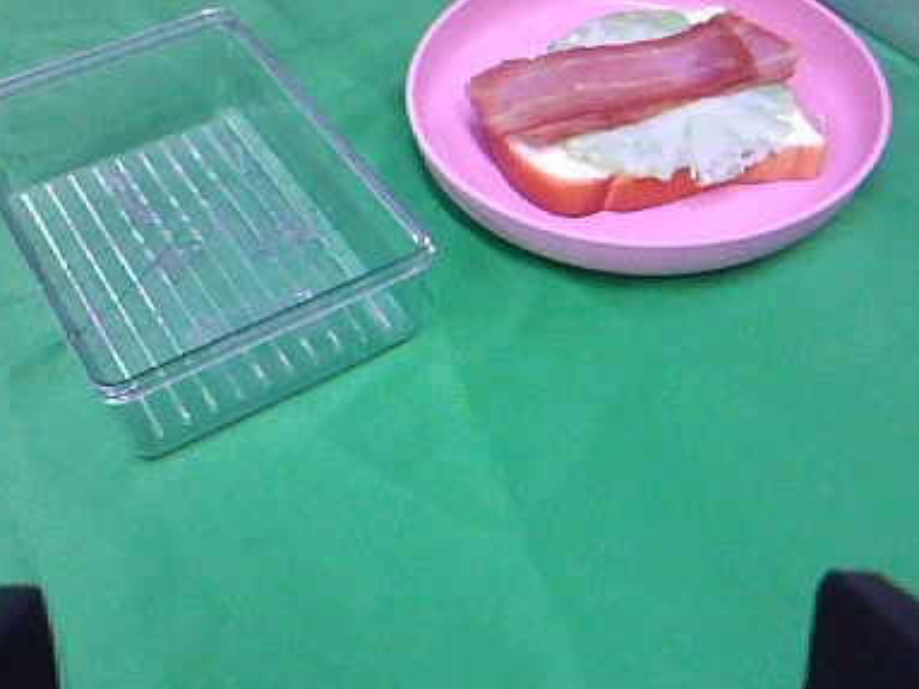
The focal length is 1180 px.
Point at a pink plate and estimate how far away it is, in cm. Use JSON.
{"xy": [514, 13], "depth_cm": 58.4}
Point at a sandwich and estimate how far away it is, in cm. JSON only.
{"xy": [653, 104], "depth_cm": 51.7}
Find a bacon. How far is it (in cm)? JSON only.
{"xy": [553, 97], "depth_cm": 51.7}
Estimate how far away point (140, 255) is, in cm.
50.8
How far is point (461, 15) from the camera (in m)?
0.568
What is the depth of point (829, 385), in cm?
45.3
